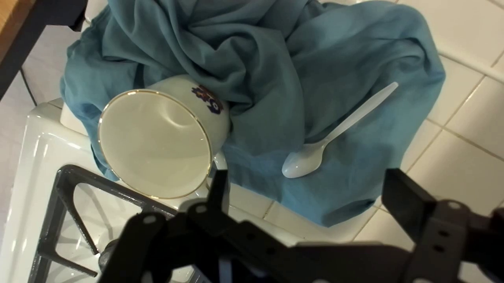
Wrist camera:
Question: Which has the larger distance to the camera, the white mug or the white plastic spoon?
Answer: white plastic spoon

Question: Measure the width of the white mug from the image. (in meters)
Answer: 0.085

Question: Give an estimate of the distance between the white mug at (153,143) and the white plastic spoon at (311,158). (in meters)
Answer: 0.154

